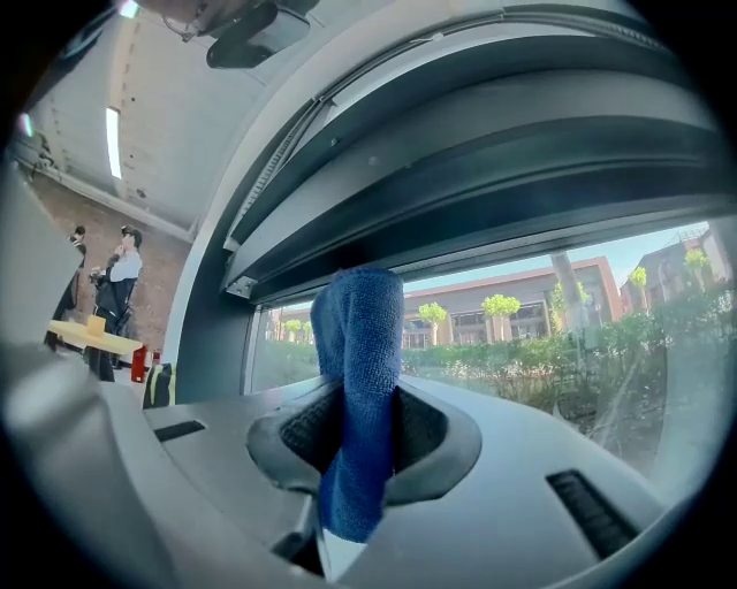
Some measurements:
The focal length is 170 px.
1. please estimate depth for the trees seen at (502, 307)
0.119 meters.
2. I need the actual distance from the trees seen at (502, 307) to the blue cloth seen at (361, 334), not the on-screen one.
0.117 meters.
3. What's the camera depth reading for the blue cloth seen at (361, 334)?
0.087 meters.
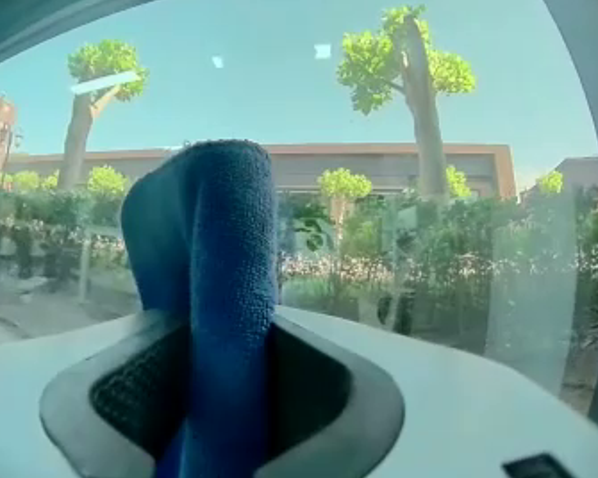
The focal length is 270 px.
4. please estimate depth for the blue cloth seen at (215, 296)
0.083 meters.
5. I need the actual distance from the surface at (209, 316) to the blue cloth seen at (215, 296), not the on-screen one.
0.007 meters.
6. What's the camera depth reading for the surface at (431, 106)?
0.191 meters.
